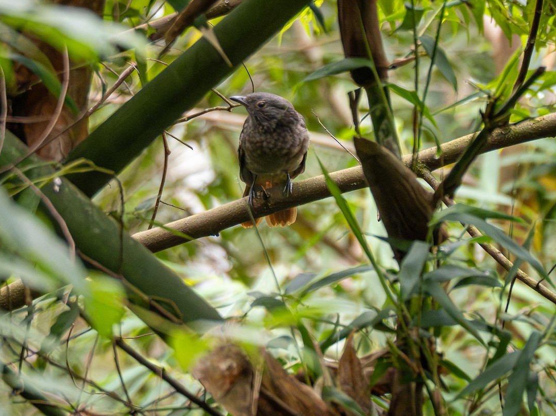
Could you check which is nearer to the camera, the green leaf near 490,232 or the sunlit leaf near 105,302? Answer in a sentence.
Of the sunlit leaf near 105,302 and the green leaf near 490,232, the one nearer the lens is the sunlit leaf.

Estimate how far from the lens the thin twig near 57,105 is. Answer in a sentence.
The z-distance from the camera to the thin twig near 57,105 is 98.7 centimeters.

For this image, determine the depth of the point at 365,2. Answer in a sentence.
The depth of the point at 365,2 is 101.5 centimeters.

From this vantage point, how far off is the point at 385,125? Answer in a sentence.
Measured from the camera, the point at 385,125 is 101.5 centimeters away.

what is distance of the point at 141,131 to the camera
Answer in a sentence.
By my estimate, the point at 141,131 is 99.8 centimeters from the camera.

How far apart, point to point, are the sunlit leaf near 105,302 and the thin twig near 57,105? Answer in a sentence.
As the crow flies, the sunlit leaf near 105,302 to the thin twig near 57,105 is 29.3 centimeters.

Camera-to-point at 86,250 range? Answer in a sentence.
The distance from the camera to the point at 86,250 is 96.4 centimeters.

